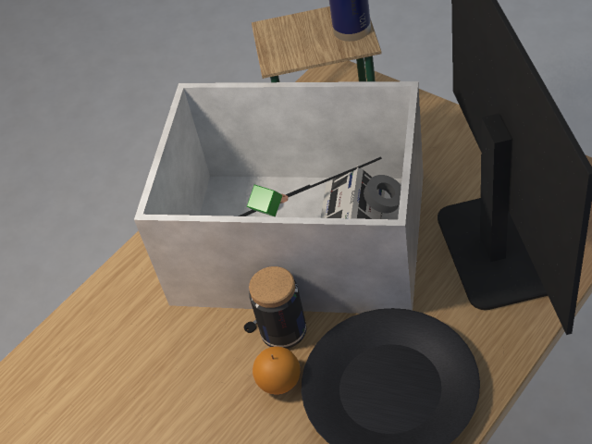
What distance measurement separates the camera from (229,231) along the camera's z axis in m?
1.389

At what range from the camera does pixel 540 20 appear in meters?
3.061

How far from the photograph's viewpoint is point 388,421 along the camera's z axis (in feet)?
4.496

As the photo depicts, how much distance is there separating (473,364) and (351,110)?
46.2cm

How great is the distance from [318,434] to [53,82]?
215.8 cm

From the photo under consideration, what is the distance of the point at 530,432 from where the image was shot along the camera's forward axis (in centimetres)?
214.5

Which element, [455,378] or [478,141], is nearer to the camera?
[455,378]

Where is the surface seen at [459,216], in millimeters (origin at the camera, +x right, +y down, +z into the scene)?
(274, -9, 1591)

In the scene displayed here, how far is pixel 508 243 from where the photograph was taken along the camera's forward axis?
5.053 ft

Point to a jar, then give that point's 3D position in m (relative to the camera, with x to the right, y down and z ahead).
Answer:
(277, 307), at (-0.027, 0.126, 1.396)

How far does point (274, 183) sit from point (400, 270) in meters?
0.389

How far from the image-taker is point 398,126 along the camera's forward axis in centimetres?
157.7

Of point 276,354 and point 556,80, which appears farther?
point 556,80

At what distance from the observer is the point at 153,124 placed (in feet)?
9.824

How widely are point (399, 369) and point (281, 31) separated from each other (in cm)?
60.6

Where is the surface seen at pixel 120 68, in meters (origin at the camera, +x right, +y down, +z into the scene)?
(-0.592, -0.517, 3.198)

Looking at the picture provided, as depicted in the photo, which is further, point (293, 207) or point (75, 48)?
point (75, 48)

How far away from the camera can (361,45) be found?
5.125ft
